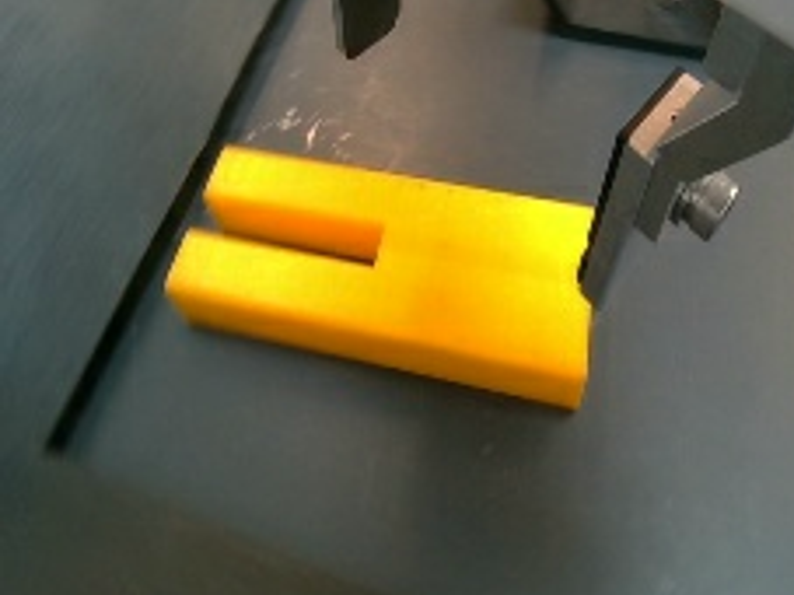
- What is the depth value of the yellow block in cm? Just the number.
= 18.9
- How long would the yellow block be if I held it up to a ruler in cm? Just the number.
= 14.5
